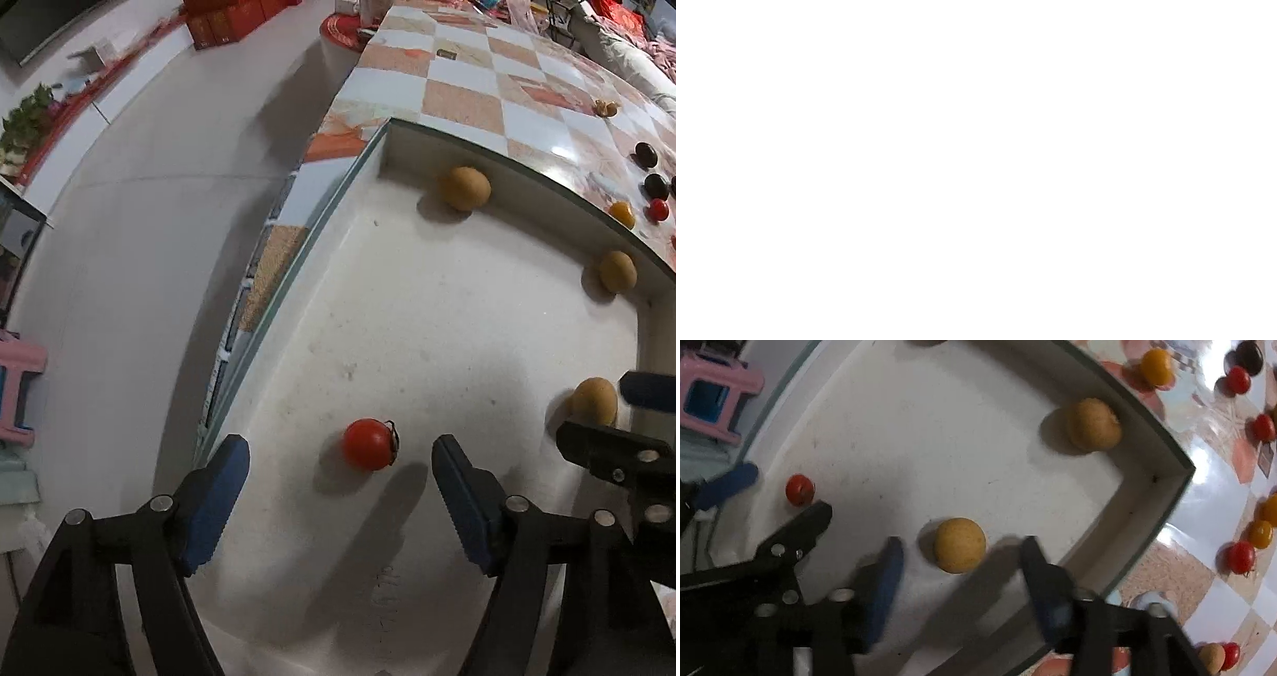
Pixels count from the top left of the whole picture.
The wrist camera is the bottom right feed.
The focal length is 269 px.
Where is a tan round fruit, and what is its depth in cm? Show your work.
Location: (960, 545)
Opposite edges: (959, 517), (959, 574)
Span in the image = 574 - 517 = 57 px
Real span ≈ 2.6 cm
Distance from the camera = focal length × real span / span in the image = 269 × 2.6 / 57 = 12.3 cm
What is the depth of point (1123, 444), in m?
0.124
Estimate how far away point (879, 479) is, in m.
0.151
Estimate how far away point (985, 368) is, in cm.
14.4
